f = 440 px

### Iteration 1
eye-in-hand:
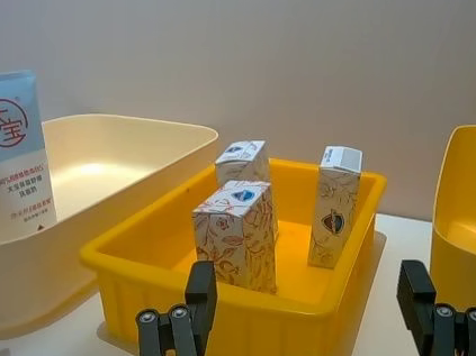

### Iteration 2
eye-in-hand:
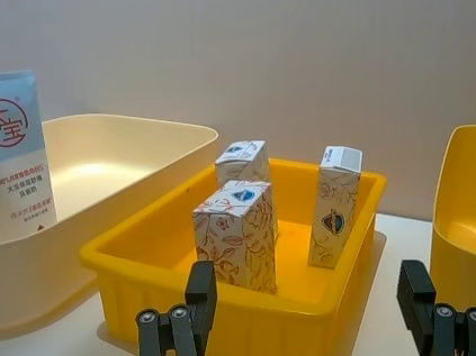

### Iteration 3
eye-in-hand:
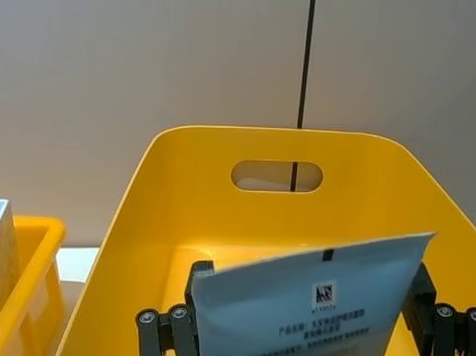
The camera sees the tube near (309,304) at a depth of 132 millimetres.
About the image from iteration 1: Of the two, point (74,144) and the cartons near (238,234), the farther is point (74,144).
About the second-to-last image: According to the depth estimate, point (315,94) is 507 millimetres from the camera.
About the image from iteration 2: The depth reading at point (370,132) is 494 millimetres.
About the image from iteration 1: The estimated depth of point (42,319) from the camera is 350 millimetres.
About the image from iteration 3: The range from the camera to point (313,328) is 136 millimetres.
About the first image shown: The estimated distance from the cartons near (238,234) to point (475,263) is 141 millimetres.
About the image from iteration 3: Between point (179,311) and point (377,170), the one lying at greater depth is point (377,170).
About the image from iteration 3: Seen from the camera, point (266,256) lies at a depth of 404 millimetres.
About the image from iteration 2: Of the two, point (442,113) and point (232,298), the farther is point (442,113).
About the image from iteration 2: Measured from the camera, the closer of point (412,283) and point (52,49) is point (412,283).
